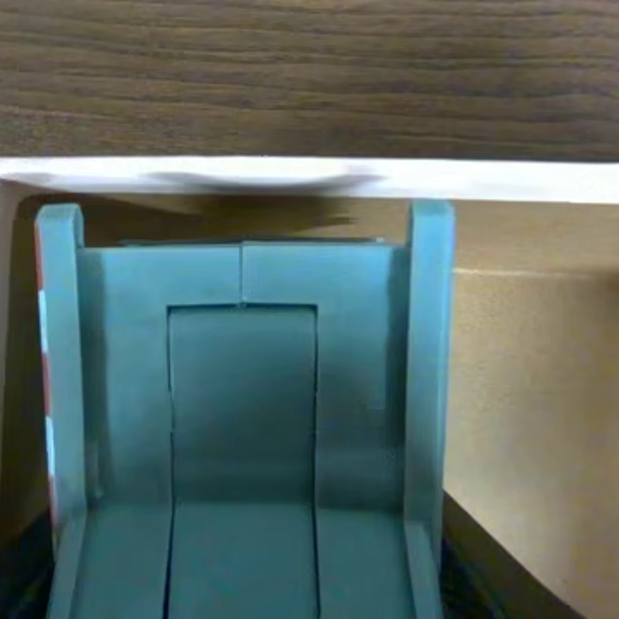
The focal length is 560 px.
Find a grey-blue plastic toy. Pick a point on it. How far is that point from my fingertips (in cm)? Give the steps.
Where the fingertips would meet: pixel (232, 512), depth ≈ 9.5 cm
Grey-blue plastic toy: pixel (248, 355), depth ≈ 7.1 cm
Forward = object depth - fingertip depth = 7.1 - 9.5 = -2.4 cm
Right of the fingertips ≈ 0.2 cm
Down from the fingertips ≈ -2.9 cm
Distance = √(forward² + right² + down²) = √((-2.4)² + 0.2² + (-2.9)²) = 3.8 cm
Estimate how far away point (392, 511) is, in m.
0.072
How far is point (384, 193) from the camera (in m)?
0.082
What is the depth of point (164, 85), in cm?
18.3
